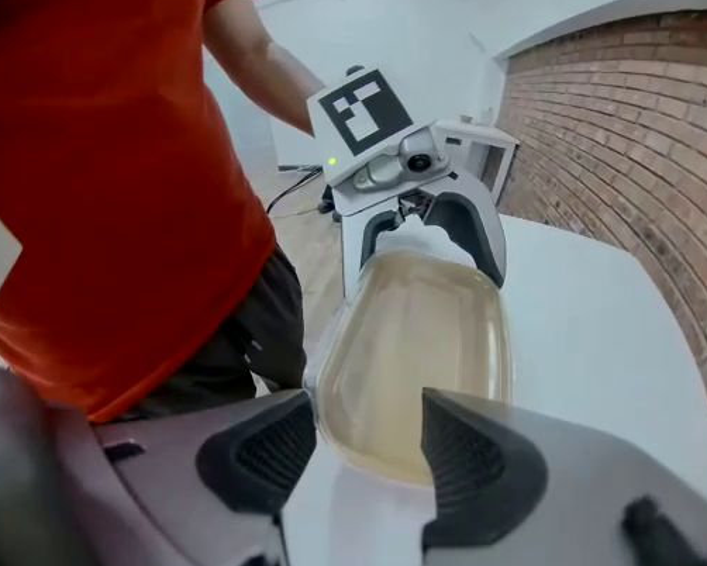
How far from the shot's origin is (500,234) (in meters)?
0.15

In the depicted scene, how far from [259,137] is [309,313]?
9.172ft

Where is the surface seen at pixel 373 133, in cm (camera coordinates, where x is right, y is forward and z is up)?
(1.3, 13.4, 10.7)

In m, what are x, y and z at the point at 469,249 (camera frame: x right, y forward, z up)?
(0.113, 0.189, 0.033)

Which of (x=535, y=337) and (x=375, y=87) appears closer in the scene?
(x=375, y=87)

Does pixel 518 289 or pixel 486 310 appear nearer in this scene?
pixel 486 310

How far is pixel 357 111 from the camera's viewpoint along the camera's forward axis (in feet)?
0.42

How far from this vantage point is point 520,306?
0.663ft

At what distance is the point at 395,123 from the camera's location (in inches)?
5.13

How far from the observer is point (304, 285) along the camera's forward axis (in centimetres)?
131.6

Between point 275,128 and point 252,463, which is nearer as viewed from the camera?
point 252,463

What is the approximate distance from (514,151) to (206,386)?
1.99 metres

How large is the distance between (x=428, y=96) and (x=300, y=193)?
1700 mm

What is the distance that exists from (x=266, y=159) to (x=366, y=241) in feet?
11.08

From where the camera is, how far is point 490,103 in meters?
1.46

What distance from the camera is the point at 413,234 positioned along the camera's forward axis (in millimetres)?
293

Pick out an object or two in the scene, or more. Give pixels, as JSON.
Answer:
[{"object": "table", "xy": [592, 335]}]

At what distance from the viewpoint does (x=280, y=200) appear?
2.17 metres
